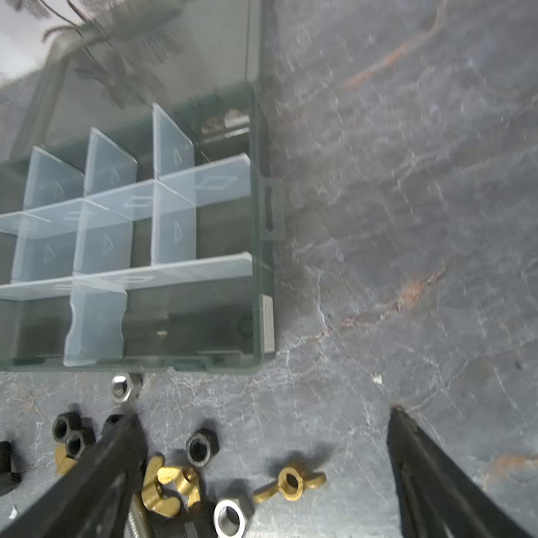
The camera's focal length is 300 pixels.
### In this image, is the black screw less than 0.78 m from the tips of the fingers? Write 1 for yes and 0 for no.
1

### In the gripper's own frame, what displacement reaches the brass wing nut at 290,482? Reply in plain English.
The gripper should go 0.018 m right, 0.127 m down and 0.059 m forward.

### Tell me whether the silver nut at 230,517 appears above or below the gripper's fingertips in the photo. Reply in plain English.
In the photo, the silver nut at 230,517 is below the gripper's fingertips.

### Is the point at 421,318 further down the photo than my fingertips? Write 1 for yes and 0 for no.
0.

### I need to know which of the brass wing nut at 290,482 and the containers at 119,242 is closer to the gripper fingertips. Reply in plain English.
That would be the brass wing nut.

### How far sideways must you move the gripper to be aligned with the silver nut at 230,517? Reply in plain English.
Close to 0.024 m left.

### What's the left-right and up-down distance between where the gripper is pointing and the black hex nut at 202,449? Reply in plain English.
I'd say 0.046 m left and 0.135 m down.

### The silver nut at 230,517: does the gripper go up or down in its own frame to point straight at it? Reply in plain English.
In the tool frame, the vertical direction toward the silver nut at 230,517 is down.

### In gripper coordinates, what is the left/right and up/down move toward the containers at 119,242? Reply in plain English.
The sideways and vertical offset from the gripper's axis to the containers at 119,242 is 0.135 m left and 0.025 m down.

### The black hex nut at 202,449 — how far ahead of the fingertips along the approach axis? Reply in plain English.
Looks like 0.086 m.

